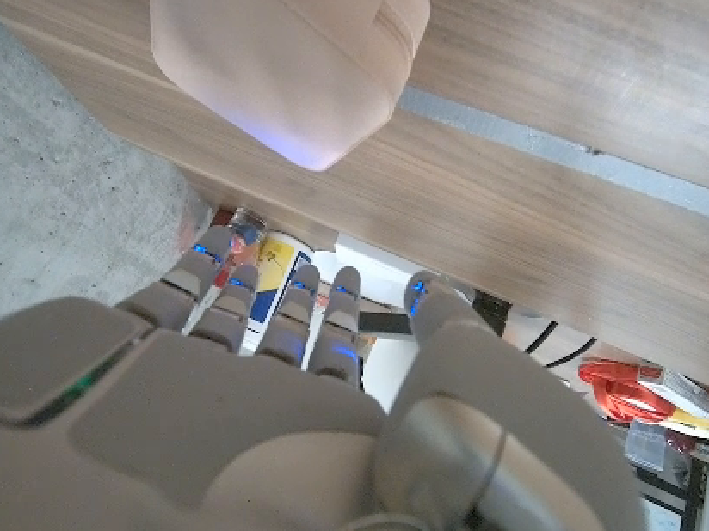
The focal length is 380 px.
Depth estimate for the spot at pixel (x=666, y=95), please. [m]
About 0.153 metres from the camera.

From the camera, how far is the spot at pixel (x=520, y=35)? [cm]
15.4 centimetres from the camera.

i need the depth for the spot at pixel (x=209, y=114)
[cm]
Its depth is about 31.9 centimetres.

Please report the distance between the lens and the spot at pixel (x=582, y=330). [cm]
About 43.0 centimetres from the camera.

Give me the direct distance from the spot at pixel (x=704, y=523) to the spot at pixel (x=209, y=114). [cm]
244.6 centimetres or so.

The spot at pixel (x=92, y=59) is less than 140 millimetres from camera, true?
no

